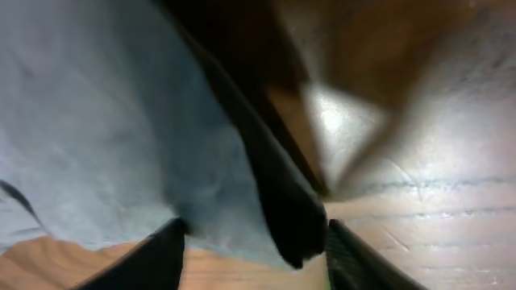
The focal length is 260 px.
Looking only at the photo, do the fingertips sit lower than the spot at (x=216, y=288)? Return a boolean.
False.
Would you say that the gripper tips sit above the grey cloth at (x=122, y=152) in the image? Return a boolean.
False.
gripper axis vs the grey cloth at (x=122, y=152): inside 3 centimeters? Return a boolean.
false
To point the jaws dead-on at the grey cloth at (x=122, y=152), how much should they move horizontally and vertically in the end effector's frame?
You'd move 2.3 inches left and 0.8 inches up.
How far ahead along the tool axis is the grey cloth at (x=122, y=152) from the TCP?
1.1 inches in the pointing direction.
